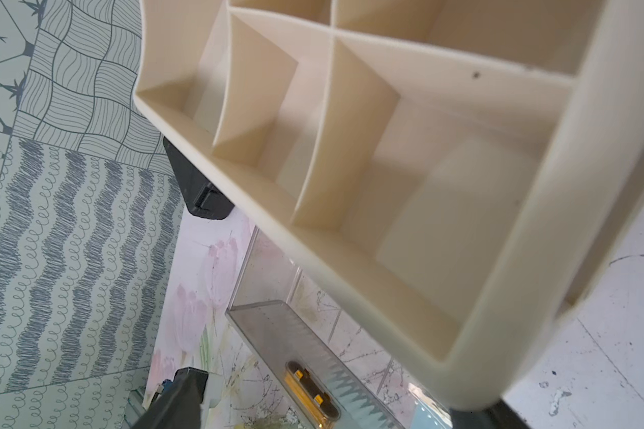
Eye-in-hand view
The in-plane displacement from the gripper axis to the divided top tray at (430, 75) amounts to 2 cm to the right and 8 cm up.
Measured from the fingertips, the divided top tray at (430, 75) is 8 cm away.
